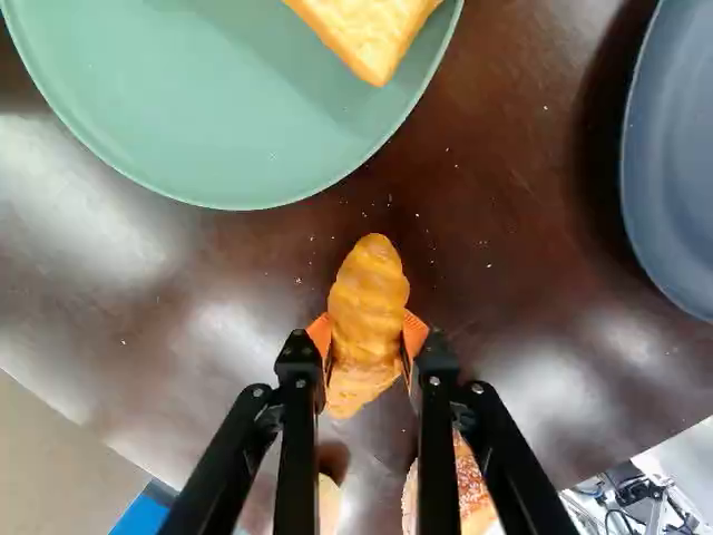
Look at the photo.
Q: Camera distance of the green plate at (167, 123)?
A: Approximately 6.2 inches.
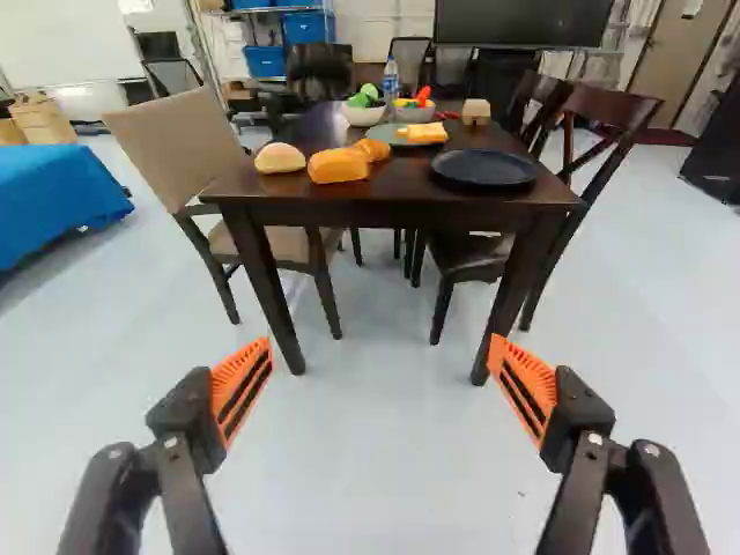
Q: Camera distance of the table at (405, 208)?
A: Approximately 21.8 inches.
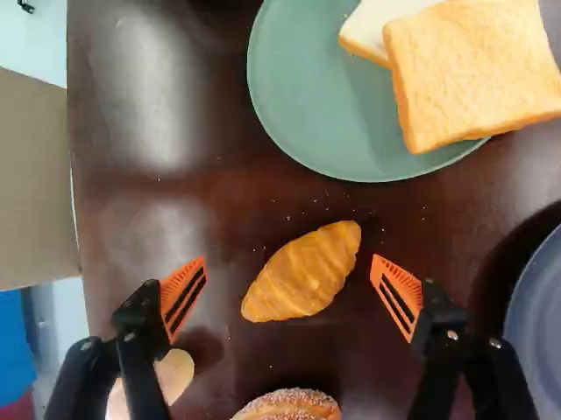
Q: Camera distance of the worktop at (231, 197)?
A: Approximately 9.7 inches.
